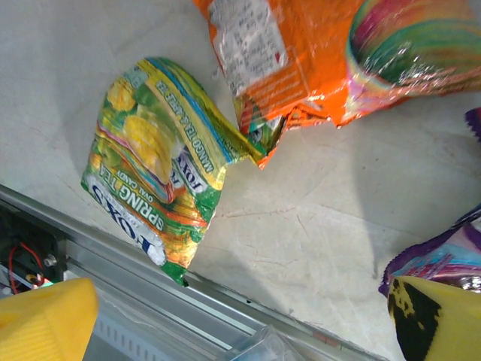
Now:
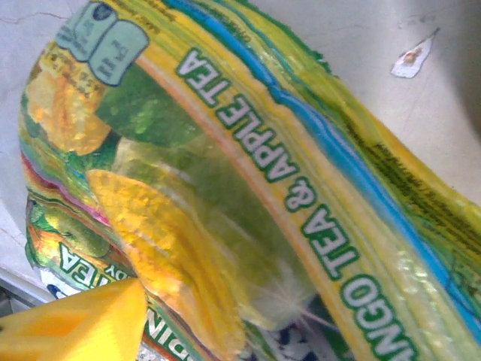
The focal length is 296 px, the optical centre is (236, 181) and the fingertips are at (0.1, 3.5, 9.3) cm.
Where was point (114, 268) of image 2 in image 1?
[120, 171]
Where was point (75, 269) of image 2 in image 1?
[104, 174]
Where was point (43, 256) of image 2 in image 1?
[93, 168]
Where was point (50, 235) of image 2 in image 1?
[98, 156]
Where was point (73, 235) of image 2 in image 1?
[106, 155]
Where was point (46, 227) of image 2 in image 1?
[97, 152]
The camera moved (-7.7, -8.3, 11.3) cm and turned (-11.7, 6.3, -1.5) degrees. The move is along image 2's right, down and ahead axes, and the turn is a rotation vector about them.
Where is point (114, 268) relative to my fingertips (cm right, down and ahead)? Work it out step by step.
Match in image 1: (120, 171)
Lens distortion: small
Corrected for the turn = (120, 171) rotated by (11.7, -6.3, 1.5) degrees = (77, 103)
Parallax in y = 103 - 268 = -165 px
Pixels from centre = 103 - 181 = -78 px
Depth = (focal length × move down - pixels from centre × move ahead) / parallax = (296 × (-8.3) - (-78) × 11.3) / (-165) = (-2456.8 - (-881.4)) / (-165) = -1575.4 / (-165) = 9.5 cm
Right of the camera = (x - centre x) × depth / focal length = (114 - 236) × 9.5 / 296 = -3.9 cm
Down from the camera = (y - centre y) × depth / focal length = (268 - 181) × 9.5 / 296 = 2.8 cm
Offset = (right, down, depth) - fingertips = (-3.9, 2.8, 9.5) - (0.1, 3.5, 9.3) = (-4.0, -0.7, 0.2) cm
Between the fingers? maybe
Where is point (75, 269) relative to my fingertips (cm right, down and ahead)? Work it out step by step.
Match in image 1: (104, 174)
Lens distortion: small
Corrected for the turn = (104, 174) rotated by (11.7, -6.3, 1.5) degrees = (59, 106)
Parallax in y = 106 - 269 = -163 px
Pixels from centre = 106 - 181 = -75 px
Depth = (focal length × move down - pixels from centre × move ahead) / parallax = (296 × (-8.3) - (-75) × 11.3) / (-163) = (-2456.8 - (-847.5)) / (-163) = -1609.3 / (-163) = 9.9 cm
Right of the camera = (x - centre x) × depth / focal length = (75 - 236) × 9.9 / 296 = -5.4 cm
Down from the camera = (y - centre y) × depth / focal length = (269 - 181) × 9.9 / 296 = 2.9 cm
Offset = (right, down, depth) - fingertips = (-5.4, 2.9, 9.9) - (0.1, 3.5, 9.3) = (-5.5, -0.6, 0.6) cm
Between the fingers? no
